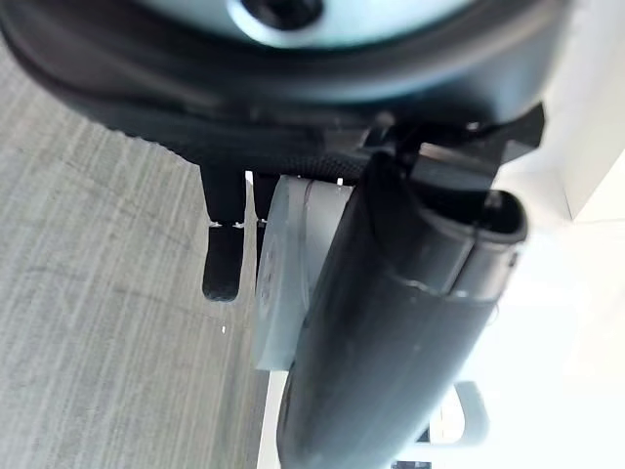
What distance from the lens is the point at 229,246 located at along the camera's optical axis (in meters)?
0.143

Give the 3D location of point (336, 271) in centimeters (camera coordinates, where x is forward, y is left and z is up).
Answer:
(6.1, -0.2, -0.5)

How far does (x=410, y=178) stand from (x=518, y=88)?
0.81 inches

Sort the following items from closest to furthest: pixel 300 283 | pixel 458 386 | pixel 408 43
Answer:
pixel 408 43, pixel 300 283, pixel 458 386

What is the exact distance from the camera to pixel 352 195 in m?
0.063

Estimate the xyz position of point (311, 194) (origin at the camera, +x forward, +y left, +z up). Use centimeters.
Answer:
(9.5, 0.5, 1.7)

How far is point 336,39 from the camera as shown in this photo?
0.138 ft

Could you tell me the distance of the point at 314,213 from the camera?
0.092m

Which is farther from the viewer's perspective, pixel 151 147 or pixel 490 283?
pixel 151 147

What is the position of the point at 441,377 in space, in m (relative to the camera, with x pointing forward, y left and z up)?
(0.059, -0.023, -0.026)

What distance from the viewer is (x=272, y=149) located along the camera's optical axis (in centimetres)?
5.8

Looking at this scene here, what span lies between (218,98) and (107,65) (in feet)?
0.054

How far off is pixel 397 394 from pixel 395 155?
4.7 centimetres

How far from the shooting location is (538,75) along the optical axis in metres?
0.046

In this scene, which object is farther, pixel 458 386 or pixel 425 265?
pixel 458 386

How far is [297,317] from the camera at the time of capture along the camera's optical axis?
8.3cm

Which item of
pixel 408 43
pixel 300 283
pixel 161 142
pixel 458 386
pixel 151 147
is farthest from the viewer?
pixel 151 147

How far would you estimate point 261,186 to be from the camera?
0.404 feet

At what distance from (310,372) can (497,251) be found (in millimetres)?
46

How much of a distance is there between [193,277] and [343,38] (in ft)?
3.511

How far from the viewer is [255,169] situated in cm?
10.6

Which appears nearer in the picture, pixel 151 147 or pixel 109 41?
pixel 109 41

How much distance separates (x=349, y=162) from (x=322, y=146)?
3.2 cm
